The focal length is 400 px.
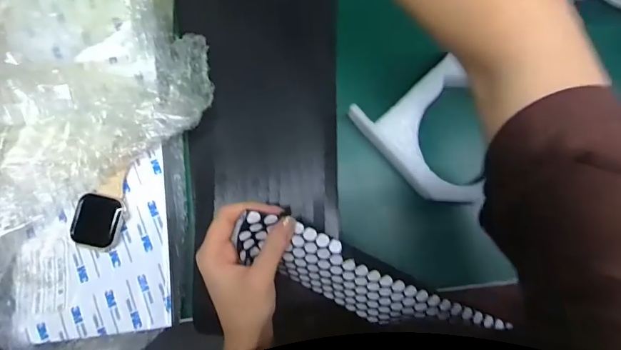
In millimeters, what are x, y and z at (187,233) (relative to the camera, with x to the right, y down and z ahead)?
(-110, 52, 360)

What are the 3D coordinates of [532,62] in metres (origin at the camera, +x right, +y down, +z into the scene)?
(0.108, -0.055, 0.196)

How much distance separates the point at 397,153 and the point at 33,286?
12.05 inches

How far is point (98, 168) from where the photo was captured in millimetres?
317

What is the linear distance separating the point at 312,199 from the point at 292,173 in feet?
0.10

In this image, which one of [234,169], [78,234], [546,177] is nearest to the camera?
[546,177]

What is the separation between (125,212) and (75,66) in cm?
12.8

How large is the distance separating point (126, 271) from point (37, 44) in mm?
201

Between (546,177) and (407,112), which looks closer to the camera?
(546,177)

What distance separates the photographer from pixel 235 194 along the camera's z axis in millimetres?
355

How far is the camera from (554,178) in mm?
177

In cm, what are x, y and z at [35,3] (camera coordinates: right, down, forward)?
(-23.0, -14.3, 33.7)

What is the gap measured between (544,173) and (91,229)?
0.997 ft

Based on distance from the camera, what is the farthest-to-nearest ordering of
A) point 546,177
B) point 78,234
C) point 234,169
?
point 234,169
point 78,234
point 546,177

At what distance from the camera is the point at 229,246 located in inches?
11.65

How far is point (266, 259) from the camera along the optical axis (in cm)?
28.6

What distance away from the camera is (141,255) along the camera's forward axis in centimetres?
32.3

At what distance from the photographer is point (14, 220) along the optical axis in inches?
11.74

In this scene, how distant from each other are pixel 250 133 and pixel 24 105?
6.83 inches

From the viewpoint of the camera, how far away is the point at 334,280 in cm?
31.9

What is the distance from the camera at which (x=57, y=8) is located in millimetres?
336

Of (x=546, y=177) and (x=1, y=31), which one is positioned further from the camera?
(x=1, y=31)

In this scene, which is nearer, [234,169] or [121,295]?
[121,295]
